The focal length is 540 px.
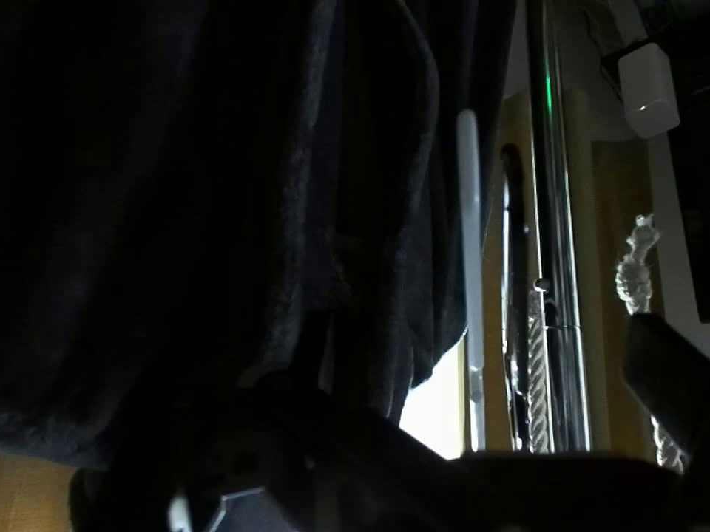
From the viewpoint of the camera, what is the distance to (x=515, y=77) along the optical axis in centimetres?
44.6

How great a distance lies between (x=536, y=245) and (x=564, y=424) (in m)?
0.127

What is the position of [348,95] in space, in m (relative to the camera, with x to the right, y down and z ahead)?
(-0.004, -0.113, 0.362)

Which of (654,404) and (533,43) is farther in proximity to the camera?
(533,43)

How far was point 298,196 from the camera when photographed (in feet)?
0.783

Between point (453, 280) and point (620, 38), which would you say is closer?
point (453, 280)

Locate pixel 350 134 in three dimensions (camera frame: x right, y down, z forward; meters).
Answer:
(-0.002, -0.086, 0.357)

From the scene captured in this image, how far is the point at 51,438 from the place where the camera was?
18.7 cm

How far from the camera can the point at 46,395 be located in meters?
0.184

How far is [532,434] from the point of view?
15.56 inches

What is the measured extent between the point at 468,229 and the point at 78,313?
0.937ft

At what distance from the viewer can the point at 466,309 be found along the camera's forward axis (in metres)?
0.415

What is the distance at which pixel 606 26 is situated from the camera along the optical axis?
65.07 inches

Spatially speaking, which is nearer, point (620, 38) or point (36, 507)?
point (36, 507)

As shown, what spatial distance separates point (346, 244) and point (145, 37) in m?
0.163

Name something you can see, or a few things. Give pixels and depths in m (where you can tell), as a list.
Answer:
- dark hanger (515, 295)
- robe (120, 222): 0.211 m
- chrome post (560, 333): 0.364 m
- white hanger (470, 259)

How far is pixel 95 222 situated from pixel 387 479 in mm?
165

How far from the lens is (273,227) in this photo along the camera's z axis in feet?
0.770
